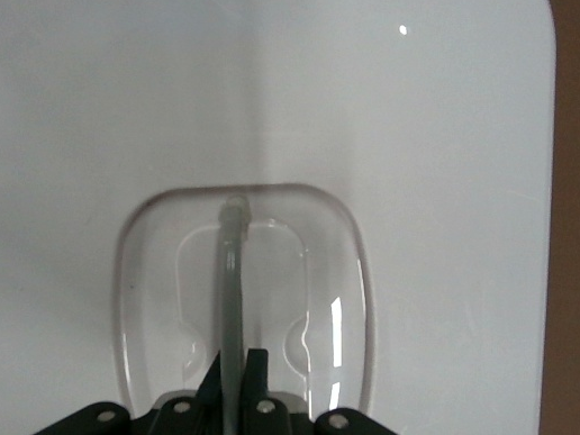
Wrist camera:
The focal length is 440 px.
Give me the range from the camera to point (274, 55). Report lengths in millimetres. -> Roughly 150 millimetres from the viewpoint.
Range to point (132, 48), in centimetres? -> I'd estimate 14.6 centimetres.
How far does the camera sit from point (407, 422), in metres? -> It's roughly 0.176 metres from the lens.
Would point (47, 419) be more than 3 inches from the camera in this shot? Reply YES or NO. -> YES
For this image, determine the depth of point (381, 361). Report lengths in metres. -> Its depth is about 0.168 metres.
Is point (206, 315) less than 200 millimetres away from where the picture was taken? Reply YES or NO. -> YES
